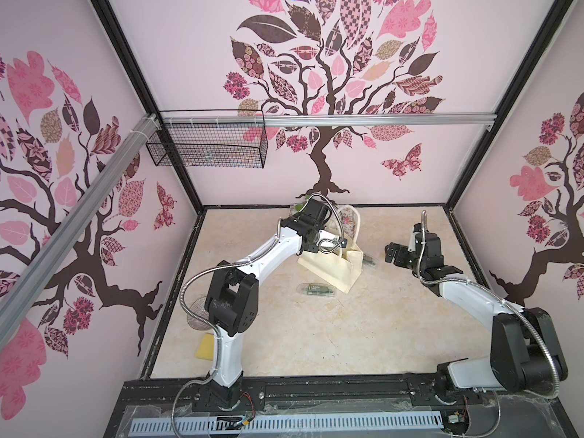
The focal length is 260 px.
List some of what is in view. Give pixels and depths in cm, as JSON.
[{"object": "black base rail", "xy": [342, 395], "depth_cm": 76.3}, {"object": "black wire basket", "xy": [213, 133], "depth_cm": 95.1}, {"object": "white slotted cable duct", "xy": [367, 418], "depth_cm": 71.9}]
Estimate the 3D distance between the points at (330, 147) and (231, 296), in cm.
73.8
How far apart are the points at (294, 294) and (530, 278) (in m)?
0.769
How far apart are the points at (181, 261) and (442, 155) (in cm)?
117.1
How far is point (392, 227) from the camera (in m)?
1.164
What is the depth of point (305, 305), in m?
0.927
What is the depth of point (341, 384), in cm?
77.9
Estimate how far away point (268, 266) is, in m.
0.564
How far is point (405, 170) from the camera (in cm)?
116.1
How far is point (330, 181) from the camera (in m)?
1.190
